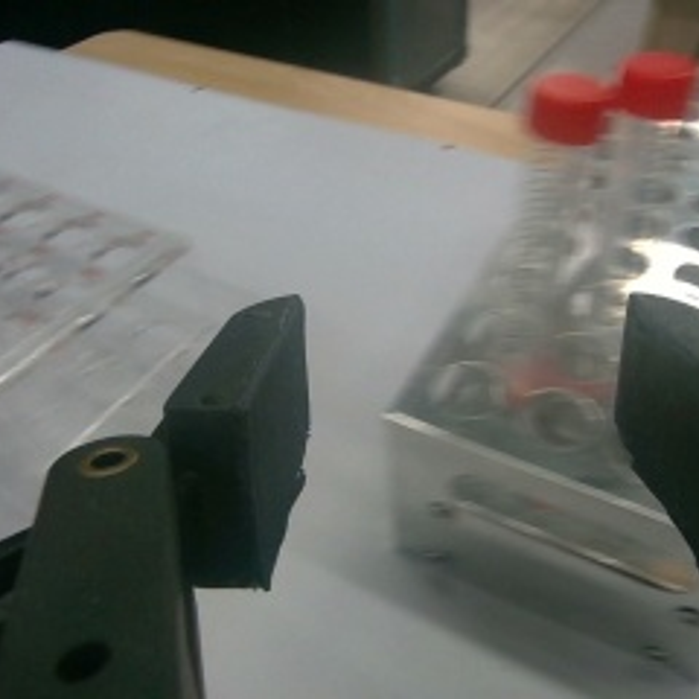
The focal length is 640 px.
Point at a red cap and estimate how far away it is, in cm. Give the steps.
Location: (656, 74)
Endpoints: (618, 85), (694, 85)
Size in the image = 694 − 618 = 76 px
Actual size ≈ 1.8 cm
Depth = focal length × actual size ÷ size in the image = 640 × 1.8 ÷ 76 = 15.2 cm
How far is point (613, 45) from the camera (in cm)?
235.2
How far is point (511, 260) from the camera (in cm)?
20.5
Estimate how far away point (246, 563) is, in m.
0.08
